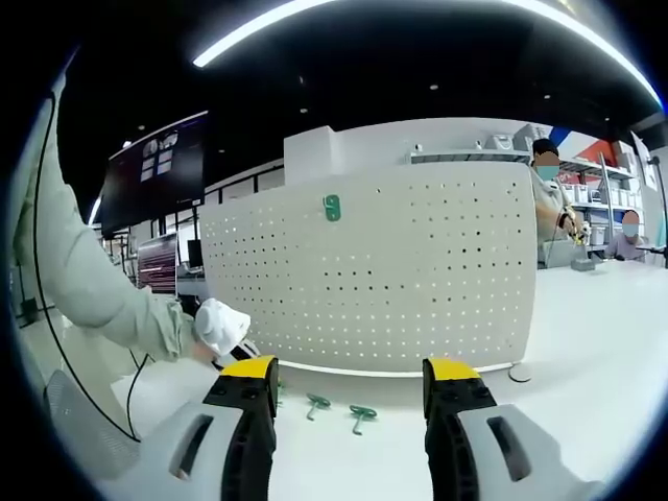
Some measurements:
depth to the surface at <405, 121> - 250cm.
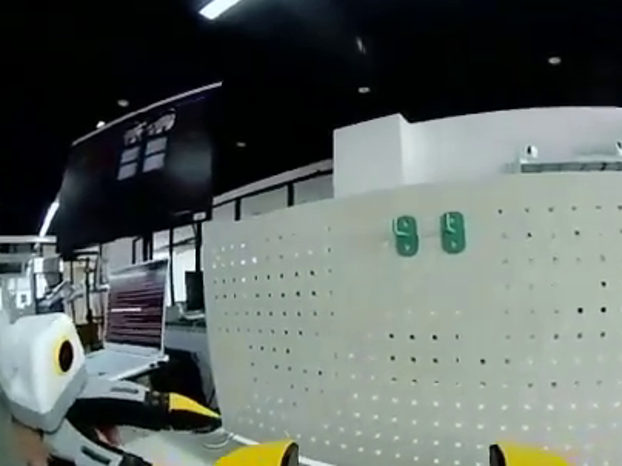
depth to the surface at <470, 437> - 27cm.
